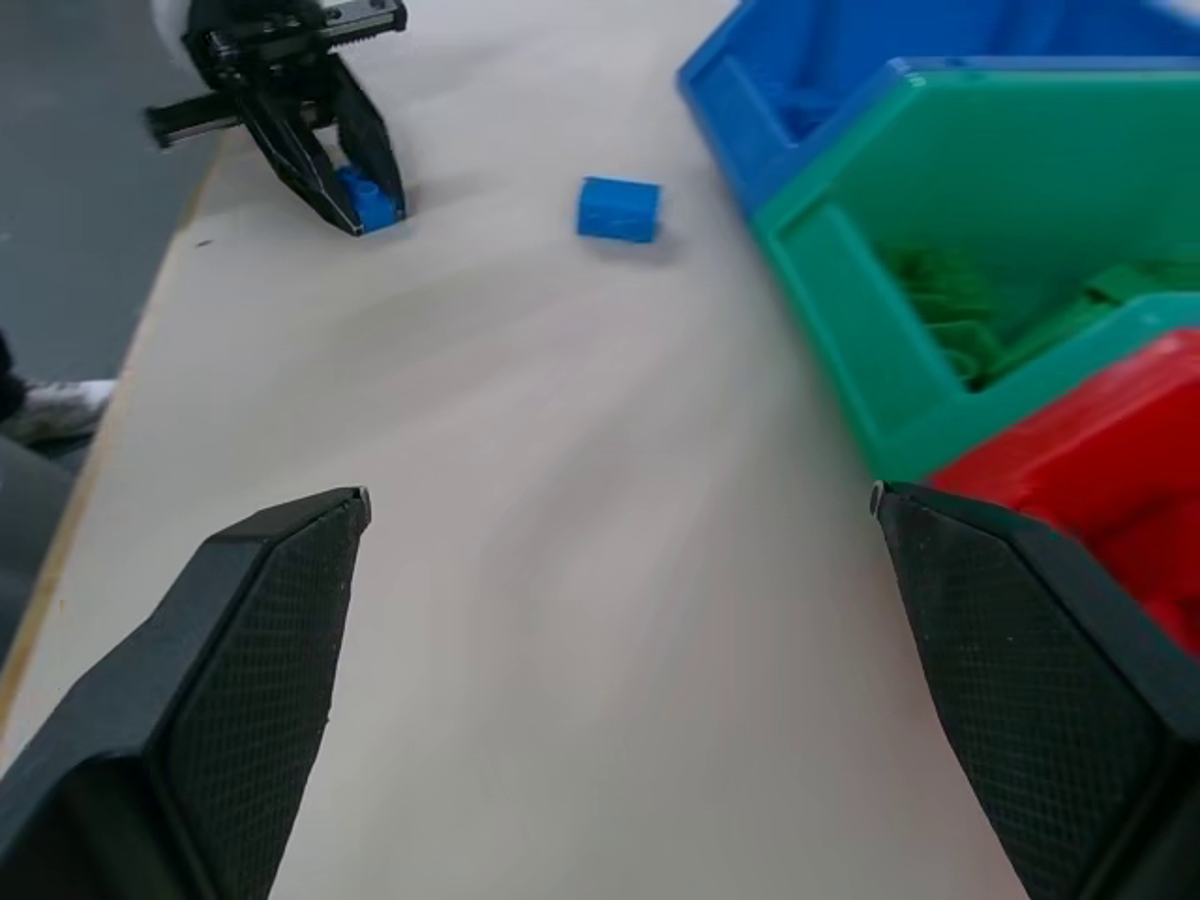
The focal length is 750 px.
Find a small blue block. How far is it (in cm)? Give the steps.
Location: (619, 210)
Endpoints: (581, 205), (657, 215)
Apparent size = √((657 − 581)² + (215 − 205)²) = 77 px
Physical size ≈ 3.0 cm
Depth = focal length × physical size ÷ apparent size = 750 × 3.0 ÷ 77 = 29.2 cm
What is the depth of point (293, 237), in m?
0.283
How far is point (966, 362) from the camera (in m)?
0.222
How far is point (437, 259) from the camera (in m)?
0.282
